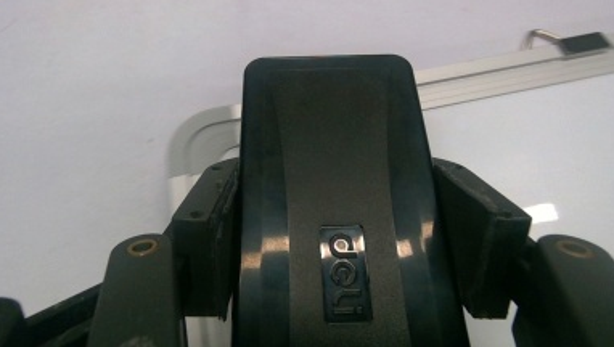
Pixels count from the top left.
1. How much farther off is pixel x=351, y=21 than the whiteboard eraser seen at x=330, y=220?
8.6cm.
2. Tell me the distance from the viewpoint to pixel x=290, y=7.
17.2cm.
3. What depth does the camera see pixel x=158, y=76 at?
15.2cm.
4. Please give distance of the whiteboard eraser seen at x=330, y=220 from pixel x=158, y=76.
11.5cm.
